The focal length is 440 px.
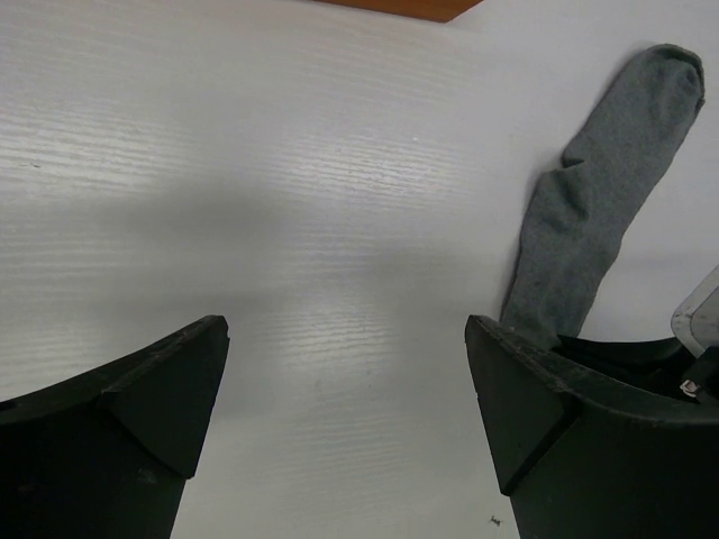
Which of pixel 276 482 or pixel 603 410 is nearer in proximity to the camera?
pixel 603 410

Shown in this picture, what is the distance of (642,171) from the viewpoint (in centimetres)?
30.8

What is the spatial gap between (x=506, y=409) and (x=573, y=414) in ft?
0.118

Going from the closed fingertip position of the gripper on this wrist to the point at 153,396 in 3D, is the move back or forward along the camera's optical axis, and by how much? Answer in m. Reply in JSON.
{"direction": "back", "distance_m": 0.052}

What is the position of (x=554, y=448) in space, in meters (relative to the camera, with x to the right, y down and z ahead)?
(0.037, 0.033, 0.084)

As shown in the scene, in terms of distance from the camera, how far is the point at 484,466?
299mm

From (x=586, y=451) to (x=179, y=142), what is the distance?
0.625 feet

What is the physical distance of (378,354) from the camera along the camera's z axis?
0.251 meters

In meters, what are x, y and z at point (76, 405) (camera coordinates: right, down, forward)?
(-0.049, 0.022, 0.075)

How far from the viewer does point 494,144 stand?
25.9 centimetres

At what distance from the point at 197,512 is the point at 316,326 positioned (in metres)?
0.113

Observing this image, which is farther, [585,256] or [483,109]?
[585,256]

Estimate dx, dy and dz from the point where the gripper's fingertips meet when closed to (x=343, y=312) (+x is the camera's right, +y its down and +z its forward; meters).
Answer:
(-0.005, 0.004, 0.089)

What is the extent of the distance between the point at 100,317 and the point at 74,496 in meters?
0.140

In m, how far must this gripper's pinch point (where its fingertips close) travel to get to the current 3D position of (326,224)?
0.089

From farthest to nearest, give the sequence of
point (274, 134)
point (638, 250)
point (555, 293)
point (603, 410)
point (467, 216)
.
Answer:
point (638, 250), point (555, 293), point (467, 216), point (274, 134), point (603, 410)

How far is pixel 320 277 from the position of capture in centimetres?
23.0

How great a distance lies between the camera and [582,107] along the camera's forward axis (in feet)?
0.917

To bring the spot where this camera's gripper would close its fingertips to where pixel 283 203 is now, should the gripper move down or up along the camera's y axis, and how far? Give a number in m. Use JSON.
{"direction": "up", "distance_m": 0.052}

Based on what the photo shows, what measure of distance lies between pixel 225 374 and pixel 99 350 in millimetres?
57

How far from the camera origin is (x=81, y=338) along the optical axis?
0.626 ft

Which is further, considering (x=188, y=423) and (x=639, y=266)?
(x=639, y=266)

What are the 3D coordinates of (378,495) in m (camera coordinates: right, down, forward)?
(0.009, 0.135, 0.268)

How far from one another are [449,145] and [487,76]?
0.149 ft

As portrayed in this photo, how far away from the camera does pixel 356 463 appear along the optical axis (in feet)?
0.846

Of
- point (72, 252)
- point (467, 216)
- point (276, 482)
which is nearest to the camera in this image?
point (72, 252)

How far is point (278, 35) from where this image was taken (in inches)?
7.91
